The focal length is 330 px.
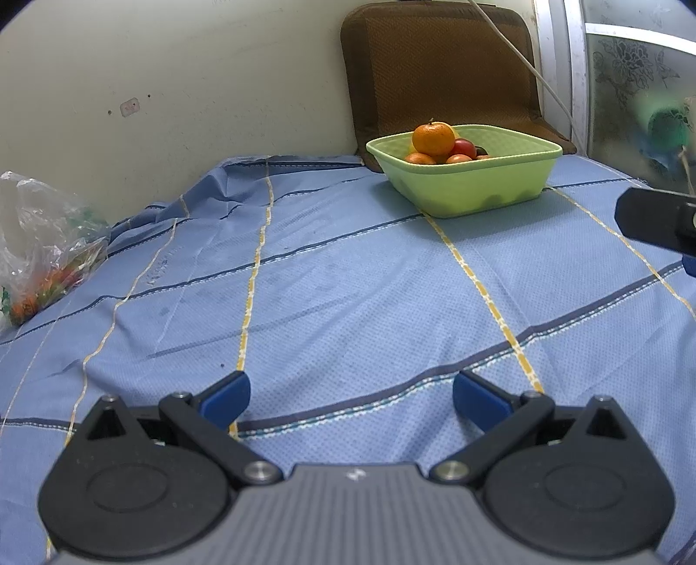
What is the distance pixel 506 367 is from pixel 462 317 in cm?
4.3

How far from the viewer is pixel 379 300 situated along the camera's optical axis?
206 mm

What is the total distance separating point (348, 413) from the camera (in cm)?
15.1

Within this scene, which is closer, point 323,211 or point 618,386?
point 618,386

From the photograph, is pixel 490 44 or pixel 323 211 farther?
pixel 490 44

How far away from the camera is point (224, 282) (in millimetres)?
262

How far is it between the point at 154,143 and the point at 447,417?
1.830ft

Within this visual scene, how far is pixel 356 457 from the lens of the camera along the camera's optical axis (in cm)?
13.3

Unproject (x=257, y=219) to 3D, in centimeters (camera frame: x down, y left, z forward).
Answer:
(-9.3, 11.6, 35.9)

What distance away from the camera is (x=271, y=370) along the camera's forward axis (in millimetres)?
175

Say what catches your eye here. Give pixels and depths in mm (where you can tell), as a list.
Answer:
- orange (434, 138): 281 mm
- brown mat (440, 70): 424 mm
- light green basket (487, 191): 258 mm
- clear plastic bag (39, 248)

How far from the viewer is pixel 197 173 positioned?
466 mm

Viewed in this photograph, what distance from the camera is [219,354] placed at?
0.195 metres

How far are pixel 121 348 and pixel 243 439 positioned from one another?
159 millimetres

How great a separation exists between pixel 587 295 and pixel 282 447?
207 millimetres

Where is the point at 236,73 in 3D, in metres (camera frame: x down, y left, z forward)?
(-0.348, 0.185, 0.385)

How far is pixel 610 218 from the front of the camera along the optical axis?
23.8 cm

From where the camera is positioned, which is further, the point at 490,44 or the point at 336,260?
the point at 490,44
